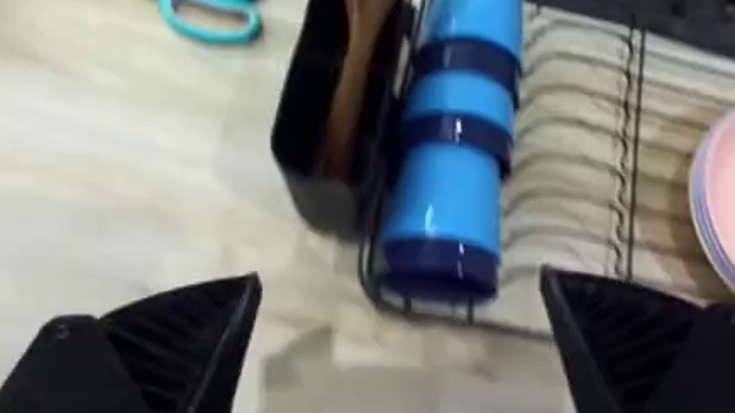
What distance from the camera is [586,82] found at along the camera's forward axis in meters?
0.502

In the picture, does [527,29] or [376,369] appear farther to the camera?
[527,29]

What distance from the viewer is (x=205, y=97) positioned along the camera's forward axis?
0.461 meters

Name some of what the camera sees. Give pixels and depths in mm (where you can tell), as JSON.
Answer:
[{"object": "black utensil cup", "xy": [303, 110], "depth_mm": 349}, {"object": "black wire rack", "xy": [608, 93]}, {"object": "blue bottle", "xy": [454, 119], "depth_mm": 374}, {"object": "brown wooden spoon", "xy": [371, 26], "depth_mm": 327}]

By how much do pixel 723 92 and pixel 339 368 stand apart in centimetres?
39.6

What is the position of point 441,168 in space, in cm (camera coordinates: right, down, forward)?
(4.4, -2.3, 36.7)

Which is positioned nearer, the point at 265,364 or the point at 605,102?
the point at 265,364

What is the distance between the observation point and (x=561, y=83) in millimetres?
498

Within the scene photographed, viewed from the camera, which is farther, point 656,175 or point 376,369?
point 656,175

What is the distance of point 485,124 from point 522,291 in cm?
13.4

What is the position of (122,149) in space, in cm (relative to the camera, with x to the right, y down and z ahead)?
(-17.0, -3.9, 44.1)

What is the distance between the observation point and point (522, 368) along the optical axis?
0.421 m

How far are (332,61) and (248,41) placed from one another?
0.151 m

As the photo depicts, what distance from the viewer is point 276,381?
1.316 ft

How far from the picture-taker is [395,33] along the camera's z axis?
35.9 centimetres

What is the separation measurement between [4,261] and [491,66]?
1.101 feet

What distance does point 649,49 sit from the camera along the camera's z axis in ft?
1.710

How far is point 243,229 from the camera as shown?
432mm
